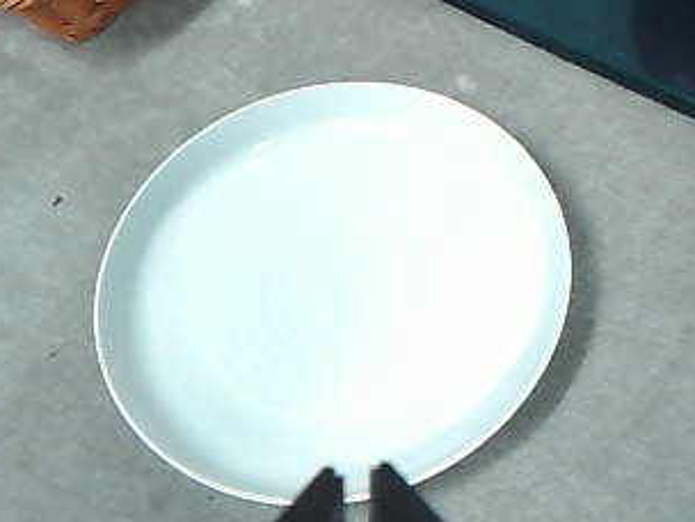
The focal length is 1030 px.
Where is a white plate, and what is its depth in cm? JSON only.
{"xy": [337, 278], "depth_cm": 40.9}
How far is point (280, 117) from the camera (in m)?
0.445
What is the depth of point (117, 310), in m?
0.409
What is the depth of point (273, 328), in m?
0.402
